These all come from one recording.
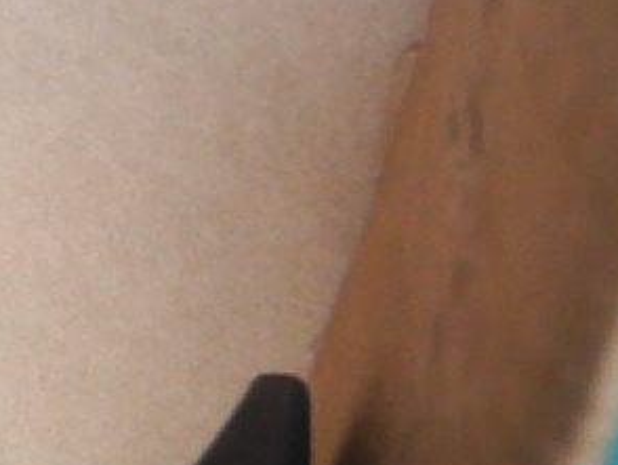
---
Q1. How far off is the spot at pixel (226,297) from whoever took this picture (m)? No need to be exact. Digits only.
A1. 0.17

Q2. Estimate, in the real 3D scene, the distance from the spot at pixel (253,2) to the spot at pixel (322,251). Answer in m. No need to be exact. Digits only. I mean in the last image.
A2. 0.04

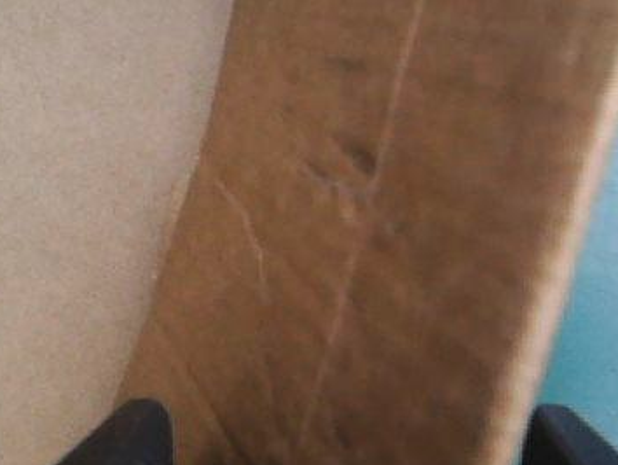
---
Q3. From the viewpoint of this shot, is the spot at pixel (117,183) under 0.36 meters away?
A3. yes

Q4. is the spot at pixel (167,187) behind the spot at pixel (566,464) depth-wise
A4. yes

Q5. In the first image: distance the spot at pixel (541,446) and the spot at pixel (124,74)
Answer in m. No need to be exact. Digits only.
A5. 0.11

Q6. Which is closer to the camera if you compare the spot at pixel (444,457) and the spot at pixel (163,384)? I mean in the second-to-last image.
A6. spot at pixel (444,457)

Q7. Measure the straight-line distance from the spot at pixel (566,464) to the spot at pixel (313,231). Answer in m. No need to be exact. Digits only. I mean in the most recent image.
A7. 0.04

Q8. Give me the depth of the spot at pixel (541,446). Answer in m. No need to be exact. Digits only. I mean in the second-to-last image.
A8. 0.07

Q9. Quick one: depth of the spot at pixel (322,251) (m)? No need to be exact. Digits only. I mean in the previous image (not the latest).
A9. 0.16

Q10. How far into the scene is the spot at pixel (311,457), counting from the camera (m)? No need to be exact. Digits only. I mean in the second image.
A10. 0.10

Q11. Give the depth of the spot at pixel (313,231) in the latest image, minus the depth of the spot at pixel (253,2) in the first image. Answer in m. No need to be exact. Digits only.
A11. -0.04

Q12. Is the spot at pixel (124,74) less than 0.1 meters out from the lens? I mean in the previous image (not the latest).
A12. no

